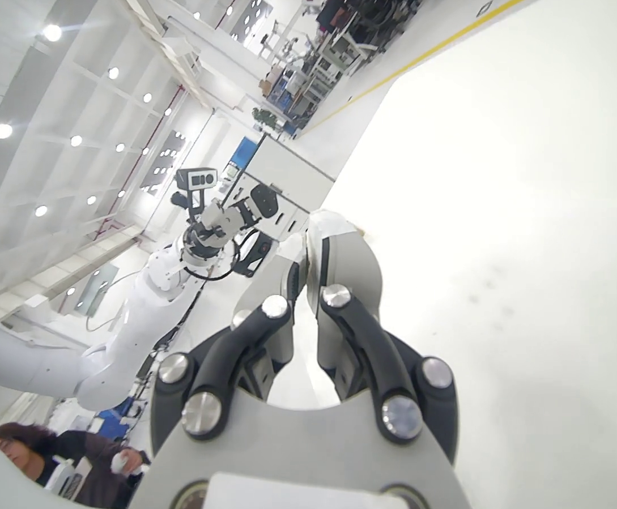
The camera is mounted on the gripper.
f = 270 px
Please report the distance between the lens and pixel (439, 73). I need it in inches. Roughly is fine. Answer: 18 inches
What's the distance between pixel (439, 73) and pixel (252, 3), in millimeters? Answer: 7692 millimeters
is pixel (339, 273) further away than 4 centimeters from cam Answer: yes
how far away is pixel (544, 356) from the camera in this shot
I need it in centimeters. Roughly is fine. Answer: 17 centimeters
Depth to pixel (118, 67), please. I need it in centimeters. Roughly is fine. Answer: 393 centimeters
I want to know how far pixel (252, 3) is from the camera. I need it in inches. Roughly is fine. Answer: 219 inches
